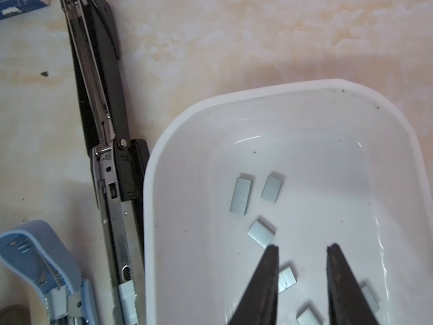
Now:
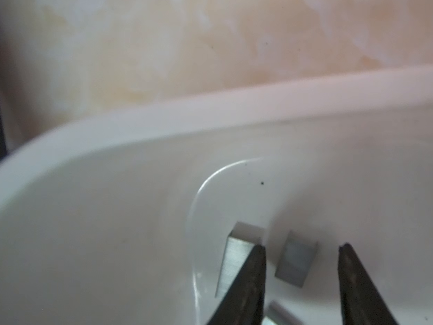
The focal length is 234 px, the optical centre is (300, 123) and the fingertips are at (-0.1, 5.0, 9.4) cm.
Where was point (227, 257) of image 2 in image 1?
[237, 189]
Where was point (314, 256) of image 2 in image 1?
[281, 187]
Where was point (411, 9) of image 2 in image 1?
[323, 70]
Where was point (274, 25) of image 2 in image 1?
[261, 78]
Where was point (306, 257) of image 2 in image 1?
[276, 186]
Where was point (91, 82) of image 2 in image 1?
[168, 107]
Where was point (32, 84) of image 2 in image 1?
[139, 108]
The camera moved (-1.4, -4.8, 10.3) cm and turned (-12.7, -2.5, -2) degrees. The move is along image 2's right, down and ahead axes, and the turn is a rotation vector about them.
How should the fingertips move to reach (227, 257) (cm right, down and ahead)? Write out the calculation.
Match in image 1: (237, 189)
Lens distortion: small
With the camera's turn undone = (237, 189) rotated by (12.7, 2.5, 2) degrees = (249, 133)
Parallax in y = 133 - 257 = -124 px
Pixels from centre = 133 - 123 = 10 px
Depth = (focal length * move down - pixels from centre * move ahead) / parallax = (234 * (-4.8) - 10 * 10.3) / (-124) = (-1123.2 - 103) / (-124) = -1226.2 / (-124) = 9.9 cm
Right of the camera ≈ -3.1 cm
Down from the camera ≈ 5.3 cm
From the fingertips = (right, down, depth) - fingertips = (-3.1, 5.3, 9.9) - (-0.1, 5.0, 9.4) = (-3.0, 0.3, 0.5) cm
Between the fingers? maybe
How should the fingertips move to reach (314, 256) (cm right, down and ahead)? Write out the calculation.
Match in image 1: (281, 187)
Lens distortion: small
With the camera's turn undone = (281, 187) rotated by (12.7, 2.5, 2) degrees = (291, 133)
Parallax in y = 133 - 256 = -123 px
Pixels from centre = 133 - 123 = 10 px
Depth = (focal length * move down - pixels from centre * move ahead) / parallax = (234 * (-4.8) - 10 * 10.3) / (-123) = (-1123.2 - 103) / (-123) = -1226.2 / (-123) = 10.0 cm
Right of the camera ≈ 0.6 cm
Down from the camera ≈ 5.3 cm
From the fingertips = (right, down, depth) - fingertips = (0.6, 5.3, 10.0) - (-0.1, 5.0, 9.4) = (0.7, 0.3, 0.6) cm
Between the fingers? yes
